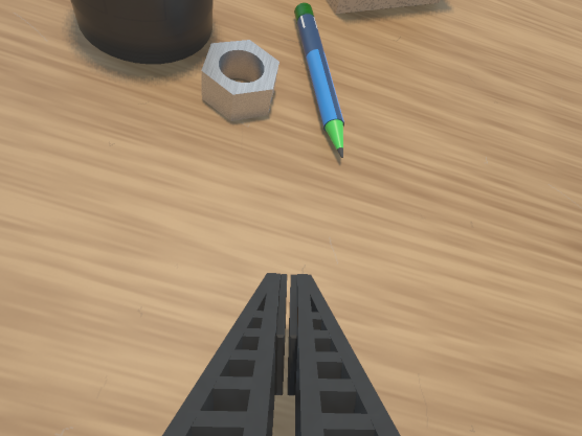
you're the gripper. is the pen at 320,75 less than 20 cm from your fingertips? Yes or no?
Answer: yes
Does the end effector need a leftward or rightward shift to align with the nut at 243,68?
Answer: left
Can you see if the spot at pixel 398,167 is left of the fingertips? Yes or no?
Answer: no
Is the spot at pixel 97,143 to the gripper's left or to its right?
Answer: left
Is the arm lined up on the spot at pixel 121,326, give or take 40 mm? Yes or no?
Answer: no
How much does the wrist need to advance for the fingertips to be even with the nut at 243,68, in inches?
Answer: approx. 4.1 in
